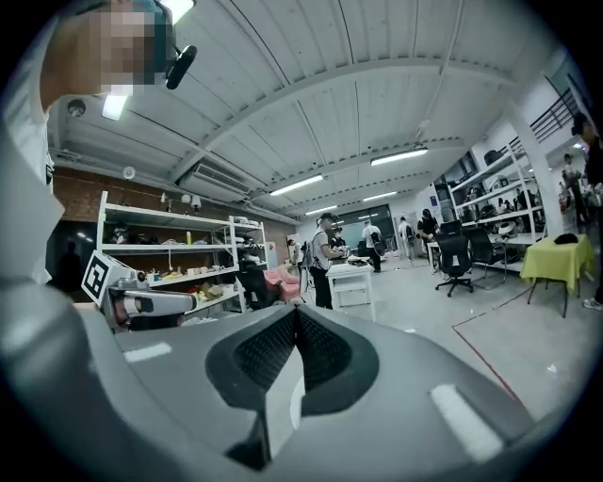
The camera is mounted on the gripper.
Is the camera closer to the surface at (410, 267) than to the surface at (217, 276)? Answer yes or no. no
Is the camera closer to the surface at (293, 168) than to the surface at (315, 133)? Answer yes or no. no
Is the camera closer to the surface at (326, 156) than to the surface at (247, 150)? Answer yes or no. no
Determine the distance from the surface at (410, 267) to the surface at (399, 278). about 1.07 m
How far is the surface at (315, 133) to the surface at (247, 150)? about 1.21 m
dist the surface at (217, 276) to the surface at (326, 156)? about 3.49 m
